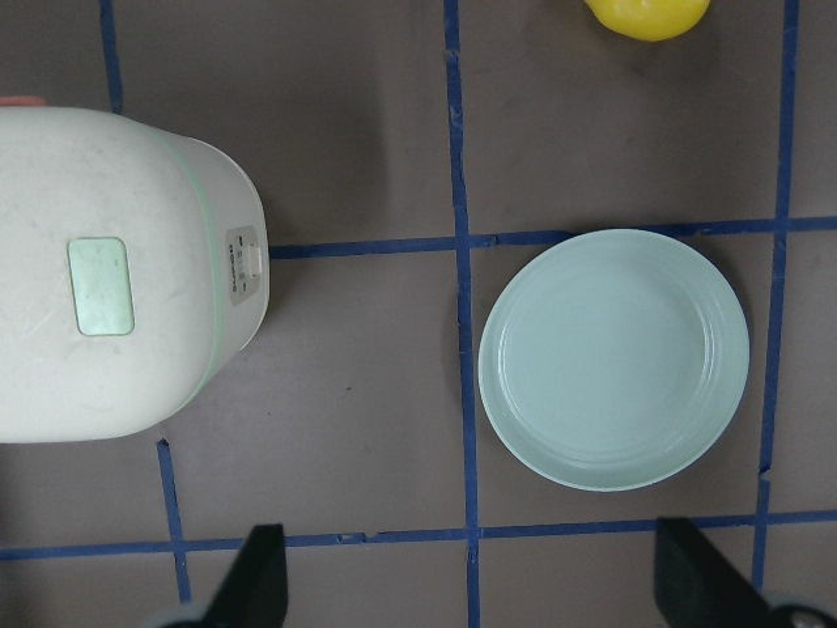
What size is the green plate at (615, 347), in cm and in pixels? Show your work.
Physical size ≈ 20.2 cm
Edge pixels: (479, 360), (748, 360)
Size in the image = 748 − 479 = 269 px
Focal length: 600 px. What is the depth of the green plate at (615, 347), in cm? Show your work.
Depth = focal length × physical size / size in the image = 600 × 20.2 / 269 = 45.1 cm
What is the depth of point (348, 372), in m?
0.476
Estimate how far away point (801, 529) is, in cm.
50.0
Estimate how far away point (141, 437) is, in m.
0.490
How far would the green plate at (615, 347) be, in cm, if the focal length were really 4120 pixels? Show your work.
Depth = focal length × physical size / size in the image = 4120 × 20.2 / 269 = 309.4 cm
